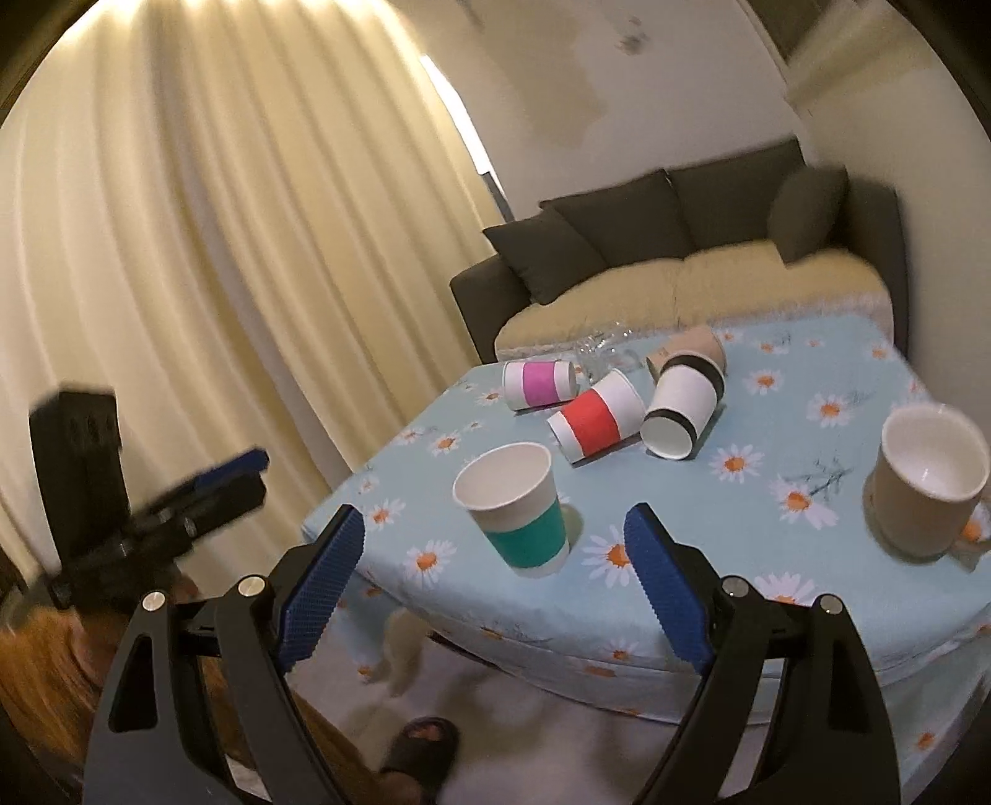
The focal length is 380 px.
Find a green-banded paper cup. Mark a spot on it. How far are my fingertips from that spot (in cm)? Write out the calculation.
Where the fingertips would meet: at (494, 516), depth ≈ 12.9 cm
Green-banded paper cup: at (524, 493), depth ≈ 23.9 cm
Ahead = object depth - fingertip depth = 23.9 - 12.9 = 11.0 cm
Right of the fingertips ≈ 2.0 cm
Down from the fingertips ≈ 1.6 cm
Distance = √(ahead² + right² + down²) = √(11.0² + 2.0² + 1.6²) = 11.3 cm
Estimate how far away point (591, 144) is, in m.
1.23
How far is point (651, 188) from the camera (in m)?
1.10
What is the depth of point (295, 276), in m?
0.94
